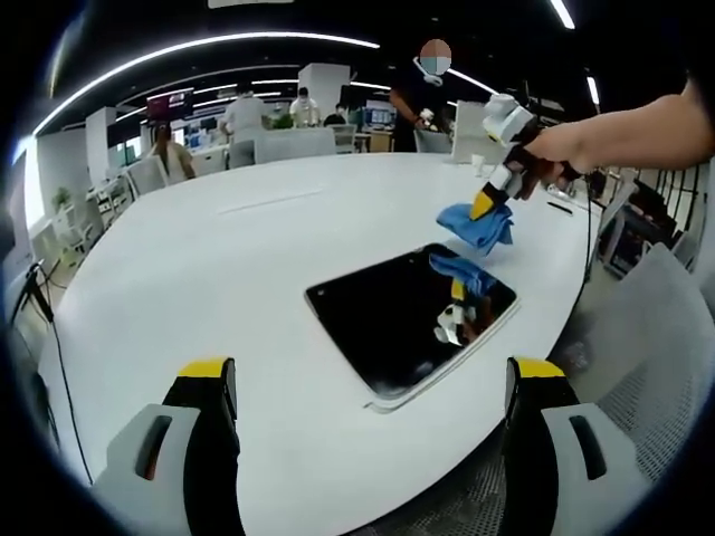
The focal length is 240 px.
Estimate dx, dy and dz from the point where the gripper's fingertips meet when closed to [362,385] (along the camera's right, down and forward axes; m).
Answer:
(0.000, 0.050, 0.055)

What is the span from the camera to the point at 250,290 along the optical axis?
0.894 ft

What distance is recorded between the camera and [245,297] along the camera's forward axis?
0.856ft

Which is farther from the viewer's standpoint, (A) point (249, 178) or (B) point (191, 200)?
(A) point (249, 178)

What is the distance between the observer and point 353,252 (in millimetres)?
356

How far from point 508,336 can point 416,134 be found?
1.668 metres

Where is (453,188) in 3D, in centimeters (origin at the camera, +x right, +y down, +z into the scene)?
(29.7, -26.3, 74.3)

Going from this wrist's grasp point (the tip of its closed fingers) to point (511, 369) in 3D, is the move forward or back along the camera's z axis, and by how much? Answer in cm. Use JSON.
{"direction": "back", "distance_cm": 3.4}

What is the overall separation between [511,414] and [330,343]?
175 millimetres

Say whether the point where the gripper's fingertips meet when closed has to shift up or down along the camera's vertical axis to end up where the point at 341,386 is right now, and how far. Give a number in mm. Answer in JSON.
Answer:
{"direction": "down", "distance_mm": 50}

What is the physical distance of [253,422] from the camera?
0.459ft

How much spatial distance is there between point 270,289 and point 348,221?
0.226 metres

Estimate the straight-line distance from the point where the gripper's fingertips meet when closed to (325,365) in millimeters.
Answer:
87

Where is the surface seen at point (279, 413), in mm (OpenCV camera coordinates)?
(-68, 116, 151)

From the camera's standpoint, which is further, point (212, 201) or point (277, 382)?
point (212, 201)

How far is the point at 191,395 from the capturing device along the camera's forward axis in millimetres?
62

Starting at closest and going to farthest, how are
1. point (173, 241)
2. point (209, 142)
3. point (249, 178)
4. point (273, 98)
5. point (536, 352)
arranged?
point (536, 352), point (173, 241), point (249, 178), point (209, 142), point (273, 98)

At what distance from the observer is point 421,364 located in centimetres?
19.4

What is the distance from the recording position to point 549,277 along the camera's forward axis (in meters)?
0.316

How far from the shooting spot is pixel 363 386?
0.585 ft

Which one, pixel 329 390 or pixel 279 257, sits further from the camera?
pixel 279 257

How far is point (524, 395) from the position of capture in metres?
0.066

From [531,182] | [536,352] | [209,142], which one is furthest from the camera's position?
[209,142]

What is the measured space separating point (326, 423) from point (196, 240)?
422 mm

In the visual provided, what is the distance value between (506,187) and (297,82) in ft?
18.062

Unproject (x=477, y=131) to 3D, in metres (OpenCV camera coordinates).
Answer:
(0.688, -0.828, 1.178)

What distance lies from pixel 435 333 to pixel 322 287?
0.461ft
